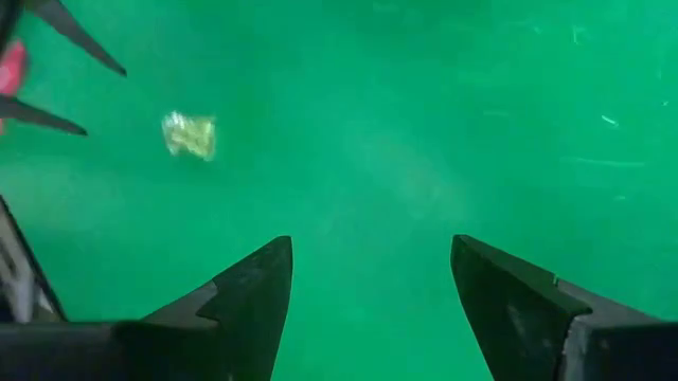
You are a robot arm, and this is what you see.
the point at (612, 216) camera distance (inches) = 6.7
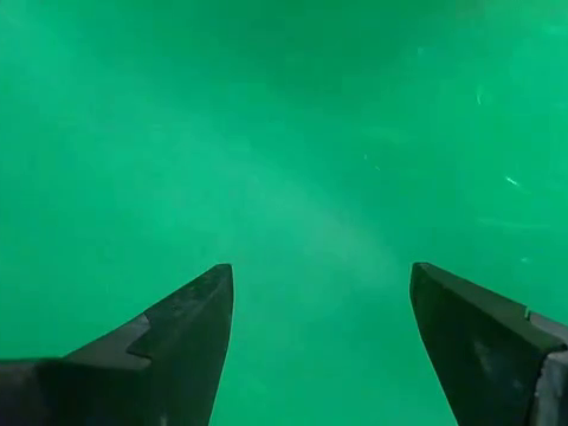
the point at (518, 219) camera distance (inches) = 7.4
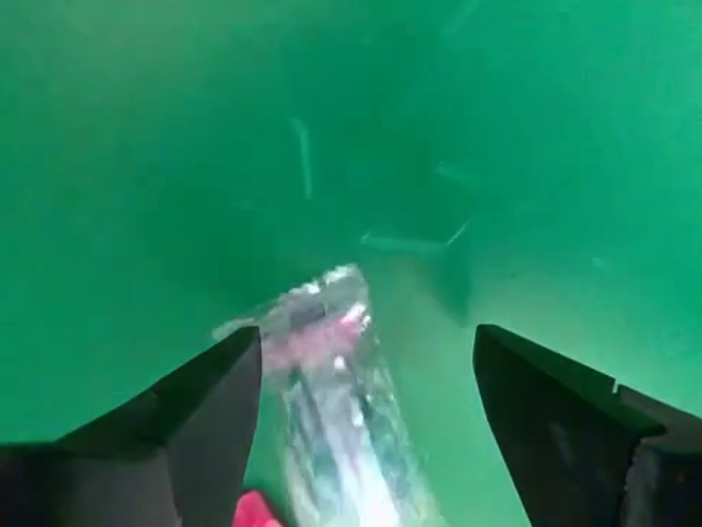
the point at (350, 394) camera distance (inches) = 5.1
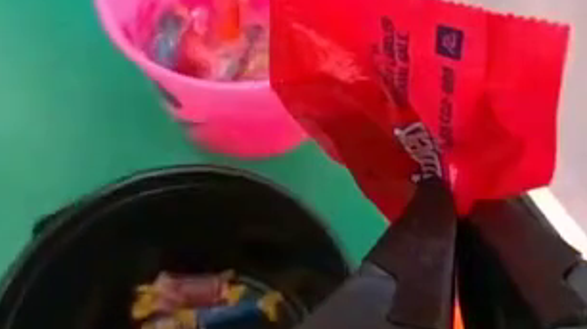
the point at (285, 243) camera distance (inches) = 12.7
